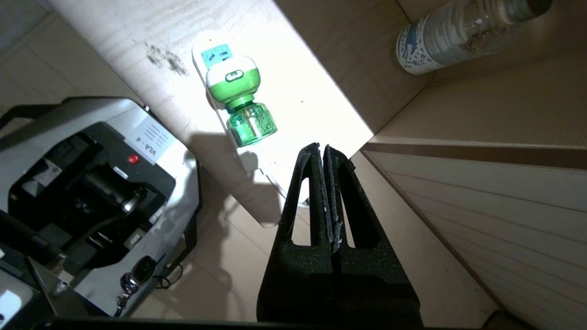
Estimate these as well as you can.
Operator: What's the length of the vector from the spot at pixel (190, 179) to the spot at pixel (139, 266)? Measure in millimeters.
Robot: 277 millimeters
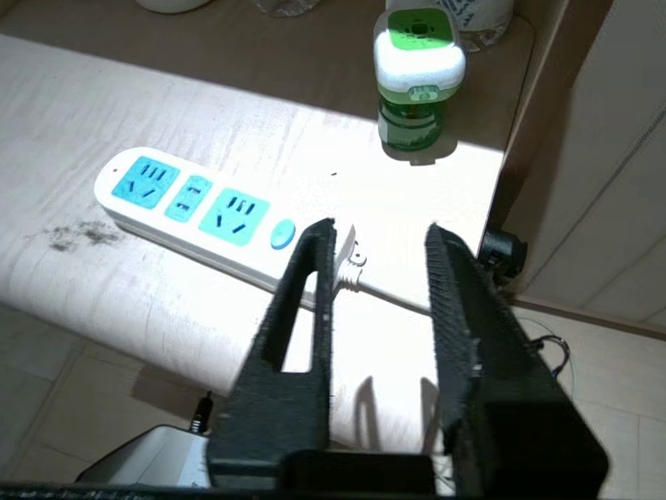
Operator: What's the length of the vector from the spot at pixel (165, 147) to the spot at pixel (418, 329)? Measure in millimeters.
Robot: 240 millimeters
